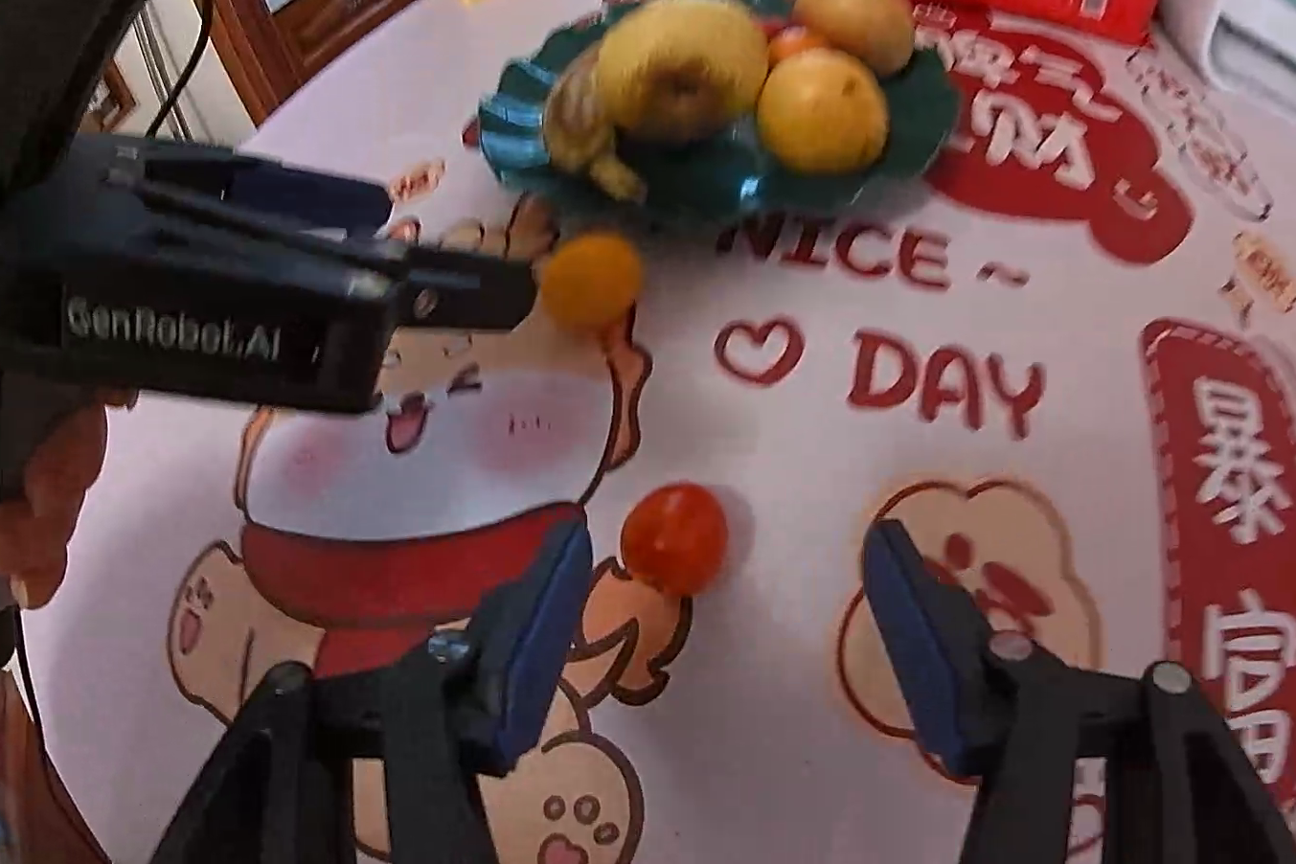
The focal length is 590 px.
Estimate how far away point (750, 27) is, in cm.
21.2
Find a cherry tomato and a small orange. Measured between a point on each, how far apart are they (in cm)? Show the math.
Cherry tomato: at (675, 538), depth ≈ 14.2 cm
Small orange: at (591, 278), depth ≈ 18.8 cm
Difference in the image plane ≈ 7.9 cm
Depth difference = 18.8 − 14.2 = 4.6 cm
Straight-line distance = √(difference in the image plane² + depth difference²) = √(7.9² + 4.6²) = 9.1 cm
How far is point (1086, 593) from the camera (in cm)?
14.4
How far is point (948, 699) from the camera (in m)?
0.07
